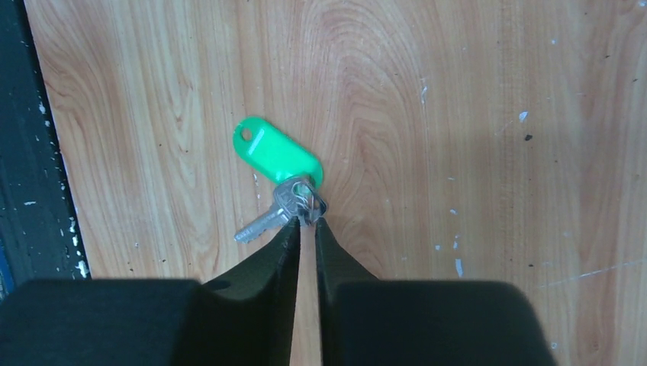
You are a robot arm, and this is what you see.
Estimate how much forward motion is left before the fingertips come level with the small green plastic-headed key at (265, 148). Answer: 3.0 cm
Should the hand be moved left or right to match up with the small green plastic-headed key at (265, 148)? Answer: left
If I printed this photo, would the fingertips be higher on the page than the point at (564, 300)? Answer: yes
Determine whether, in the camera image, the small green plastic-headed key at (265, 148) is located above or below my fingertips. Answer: above
